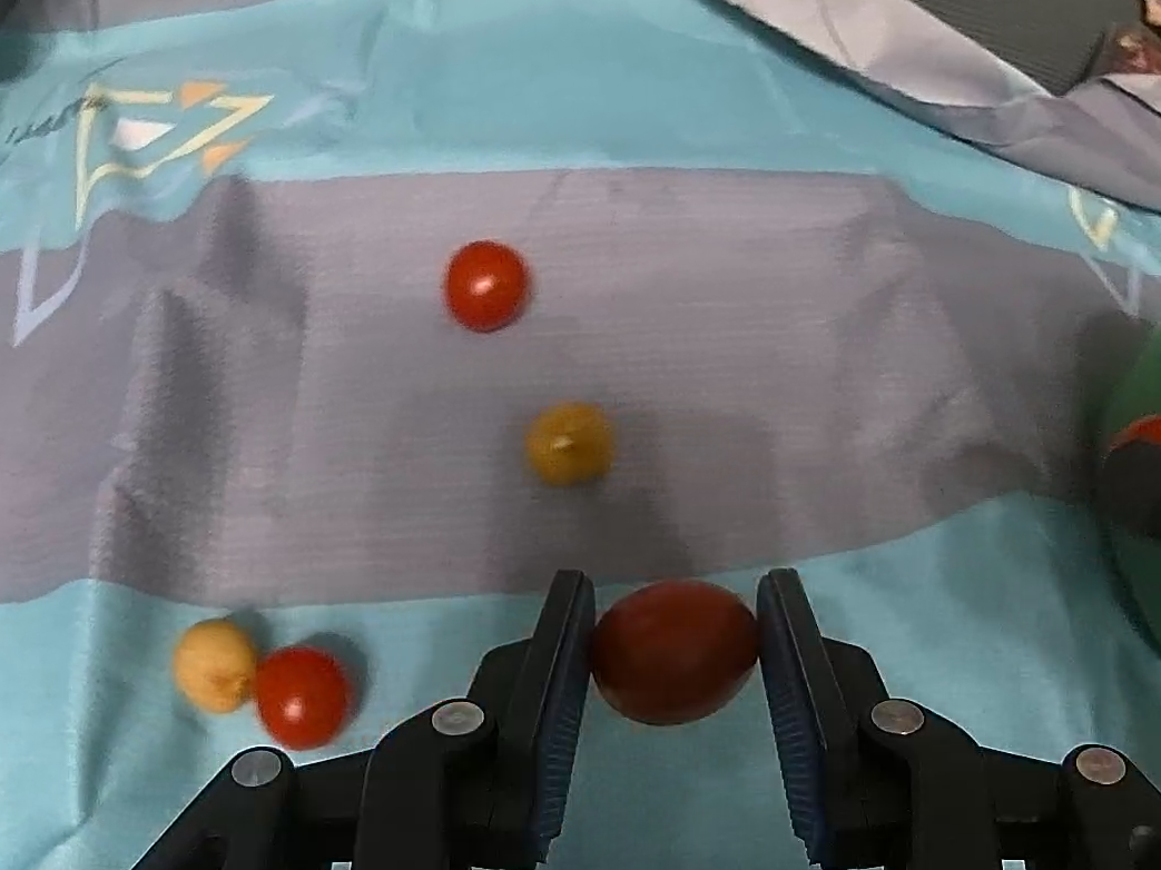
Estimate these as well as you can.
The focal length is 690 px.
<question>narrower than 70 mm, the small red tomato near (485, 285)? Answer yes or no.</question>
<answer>Yes</answer>
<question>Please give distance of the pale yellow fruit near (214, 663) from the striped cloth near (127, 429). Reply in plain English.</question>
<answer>The pale yellow fruit and the striped cloth sit about 77 mm from each other.</answer>
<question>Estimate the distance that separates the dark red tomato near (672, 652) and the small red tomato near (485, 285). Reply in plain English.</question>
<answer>As the crow flies, the dark red tomato near (672, 652) to the small red tomato near (485, 285) is 160 mm.</answer>
